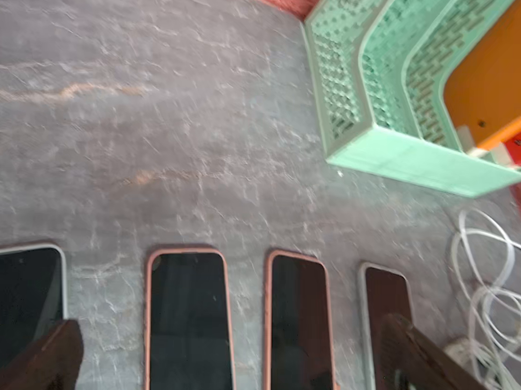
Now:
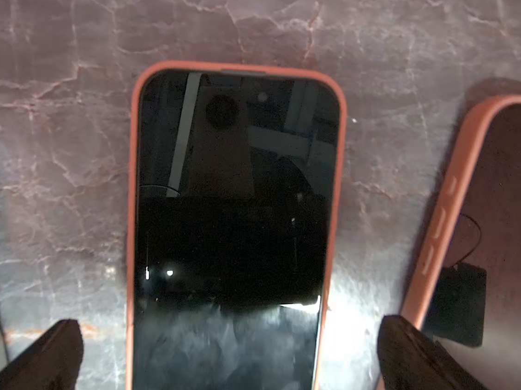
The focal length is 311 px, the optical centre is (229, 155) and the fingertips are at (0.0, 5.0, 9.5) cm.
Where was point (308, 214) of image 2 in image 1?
[218, 308]
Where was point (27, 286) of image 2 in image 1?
[86, 375]
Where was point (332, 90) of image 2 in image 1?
[220, 256]
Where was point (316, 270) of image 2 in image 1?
[225, 339]
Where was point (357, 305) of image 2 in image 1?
[245, 354]
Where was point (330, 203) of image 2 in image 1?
[226, 304]
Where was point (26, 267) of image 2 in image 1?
[87, 363]
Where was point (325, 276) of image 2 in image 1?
[229, 338]
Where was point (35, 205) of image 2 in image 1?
[95, 326]
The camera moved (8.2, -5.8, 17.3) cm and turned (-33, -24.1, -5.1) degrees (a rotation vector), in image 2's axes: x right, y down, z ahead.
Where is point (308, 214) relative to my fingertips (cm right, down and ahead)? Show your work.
Same point in image 1: (218, 308)
Lens distortion: small, but non-square pixels can throw off triangulation
Depth ~ 11.6 cm
Right of the camera = (x - centre x) * depth / focal length = (308 - 229) * 11.6 / 311 = 2.9 cm
Down from the camera = (y - centre y) * depth / focal length = (214 - 155) * 11.6 / 311 = 2.2 cm
Offset = (right, down, depth) - fingertips = (2.9, 2.2, 11.6) - (0.0, 5.0, 9.5) = (2.9, -2.8, 2.1) cm
Is that point where the fingertips would close? no
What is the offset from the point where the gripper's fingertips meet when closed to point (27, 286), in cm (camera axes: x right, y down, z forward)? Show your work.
Same point in image 1: (86, 375)
Lens distortion: small
With the camera's turn undone = (86, 375) rotated by (33, 24.1, 5.1) degrees = (233, 153)
Parallax in x = 233 - 27 = 206 px
Pixels from centre = 233 - 229 = 4 px
Depth = (focal length * move right - pixels from centre * move ahead) / parallax = (311 * 8.2 - 4 * 17.3) / 206 = (2550.2 - 69.2) / 206 = 2481 / 206 = 12.0 cm
Right of the camera ~ -7.8 cm
Down from the camera ~ 4.7 cm
Offset = (right, down, depth) - fingertips = (-7.8, 4.7, 12.0) - (0.0, 5.0, 9.5) = (-7.8, -0.3, 2.5) cm
Is that point where the fingertips would close? no
